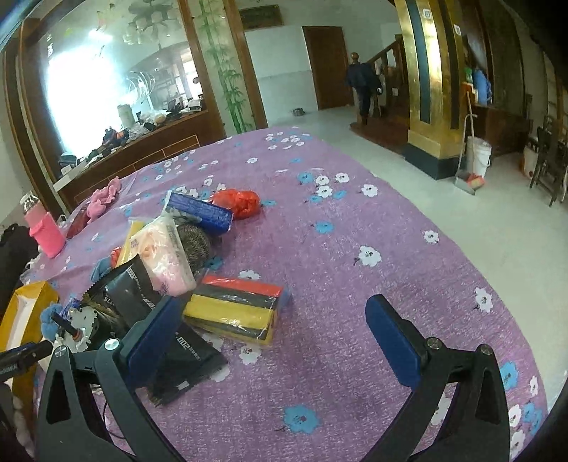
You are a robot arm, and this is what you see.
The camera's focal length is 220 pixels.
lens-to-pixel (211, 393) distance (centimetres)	12.7
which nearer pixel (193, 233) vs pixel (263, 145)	pixel (193, 233)
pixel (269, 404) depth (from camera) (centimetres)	11.5
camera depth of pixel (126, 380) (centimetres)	4.9
